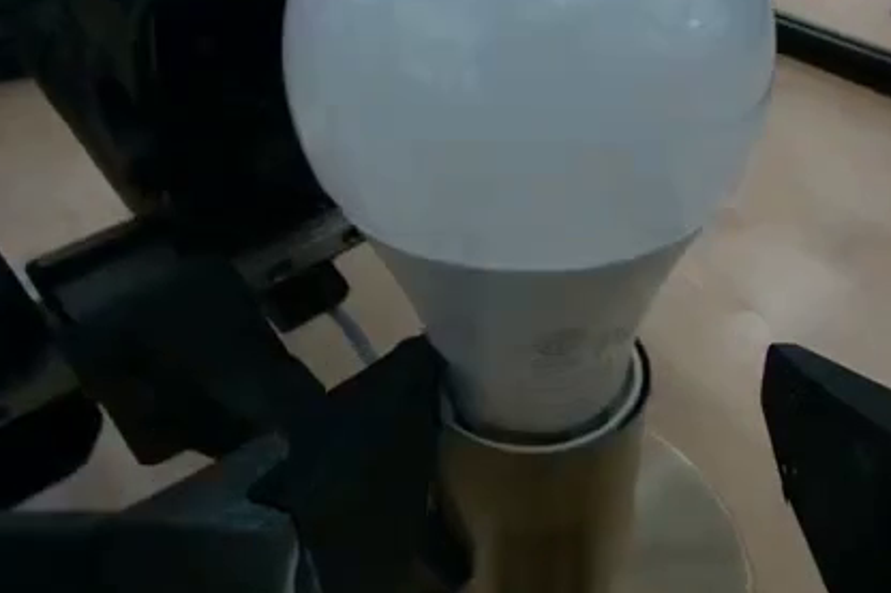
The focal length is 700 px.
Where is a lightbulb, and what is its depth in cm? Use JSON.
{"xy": [527, 22], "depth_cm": 6.3}
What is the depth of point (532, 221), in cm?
7.0
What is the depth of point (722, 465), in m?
0.193
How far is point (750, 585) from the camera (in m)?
0.164
